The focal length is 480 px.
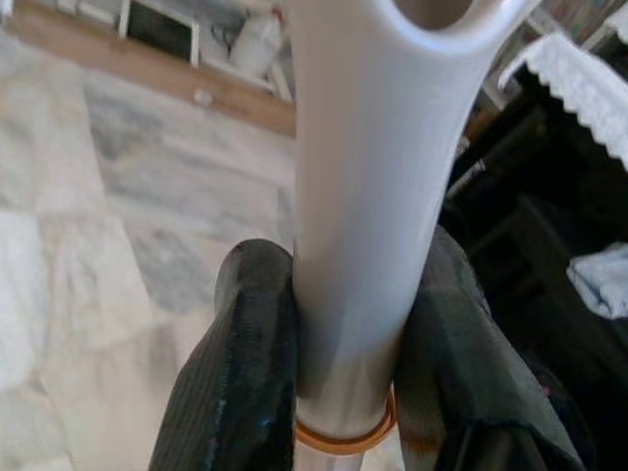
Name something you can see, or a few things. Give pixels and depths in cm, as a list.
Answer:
- broom handle (355, 198): 6.2 cm

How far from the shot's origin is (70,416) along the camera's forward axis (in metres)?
0.720

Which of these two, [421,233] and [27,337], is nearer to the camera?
[421,233]

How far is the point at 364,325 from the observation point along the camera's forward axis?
7.3 cm

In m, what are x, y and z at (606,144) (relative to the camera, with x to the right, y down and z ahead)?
(0.734, -0.227, 1.188)

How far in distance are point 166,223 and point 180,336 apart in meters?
0.277

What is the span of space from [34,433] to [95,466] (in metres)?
0.103

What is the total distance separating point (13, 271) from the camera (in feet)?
2.641

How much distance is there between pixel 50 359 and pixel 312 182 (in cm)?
83.9

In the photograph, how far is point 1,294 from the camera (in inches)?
30.45

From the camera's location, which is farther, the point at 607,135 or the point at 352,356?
the point at 607,135

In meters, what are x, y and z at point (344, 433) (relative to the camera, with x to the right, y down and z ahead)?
(0.006, 0.039, 0.091)

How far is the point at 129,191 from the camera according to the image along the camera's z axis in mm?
1047

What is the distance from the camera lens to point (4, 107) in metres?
0.987

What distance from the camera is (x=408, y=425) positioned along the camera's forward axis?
7.6 cm

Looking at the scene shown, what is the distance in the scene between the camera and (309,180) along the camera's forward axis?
0.212 feet

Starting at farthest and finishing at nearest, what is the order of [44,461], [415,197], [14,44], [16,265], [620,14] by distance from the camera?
[620,14] → [14,44] → [16,265] → [44,461] → [415,197]
